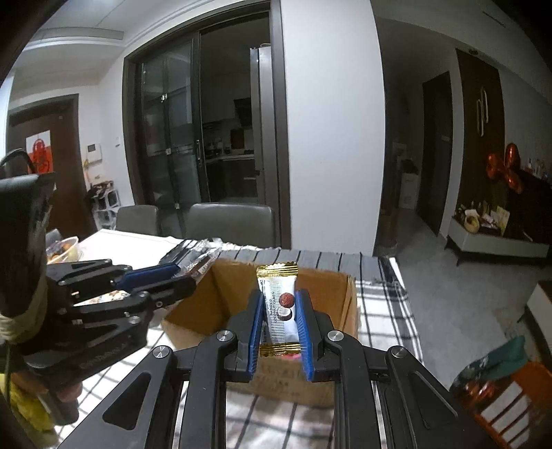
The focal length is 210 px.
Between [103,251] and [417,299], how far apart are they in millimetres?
1965

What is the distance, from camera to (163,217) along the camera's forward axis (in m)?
1.90

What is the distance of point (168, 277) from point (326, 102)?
4.162 ft

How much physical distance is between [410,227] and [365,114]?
1.93 meters

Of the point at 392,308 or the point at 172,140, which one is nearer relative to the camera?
the point at 392,308

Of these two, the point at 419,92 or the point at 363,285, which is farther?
the point at 419,92

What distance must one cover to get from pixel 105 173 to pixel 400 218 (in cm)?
381.6

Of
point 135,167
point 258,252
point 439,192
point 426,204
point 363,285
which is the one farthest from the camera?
point 426,204

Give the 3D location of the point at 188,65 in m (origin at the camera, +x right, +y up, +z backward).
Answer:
(-0.728, 1.377, -1.163)

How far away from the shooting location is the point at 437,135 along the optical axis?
6.589 feet

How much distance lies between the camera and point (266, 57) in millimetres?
1121

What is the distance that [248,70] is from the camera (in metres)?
2.72

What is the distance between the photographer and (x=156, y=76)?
123.9cm

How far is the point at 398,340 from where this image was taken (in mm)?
325

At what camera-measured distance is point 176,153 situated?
1557 millimetres

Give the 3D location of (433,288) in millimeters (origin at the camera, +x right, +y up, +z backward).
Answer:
(1273, -414, -1385)

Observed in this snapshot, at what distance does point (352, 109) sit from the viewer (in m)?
1.03
